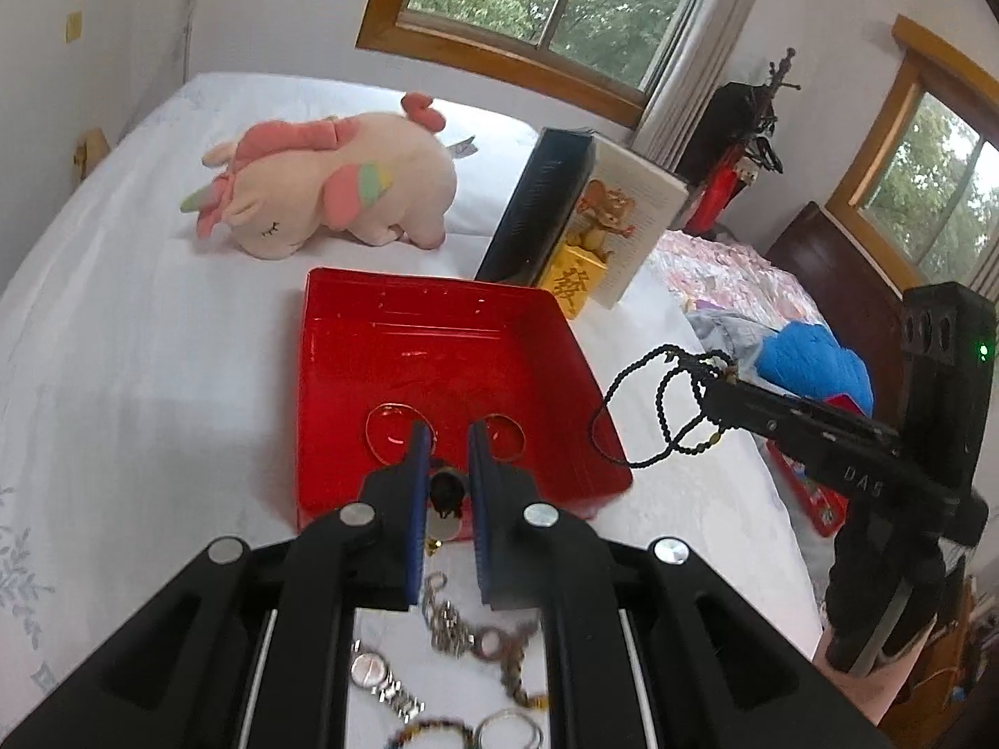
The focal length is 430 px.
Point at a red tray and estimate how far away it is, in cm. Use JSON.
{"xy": [459, 350], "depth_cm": 43.9}
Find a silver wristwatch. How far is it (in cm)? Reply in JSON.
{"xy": [370, 671], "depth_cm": 21.2}
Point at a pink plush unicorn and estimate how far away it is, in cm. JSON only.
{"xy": [374, 176], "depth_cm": 40.9}
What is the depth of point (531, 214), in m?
0.458
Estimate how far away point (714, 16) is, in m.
1.320
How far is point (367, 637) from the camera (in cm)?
22.9
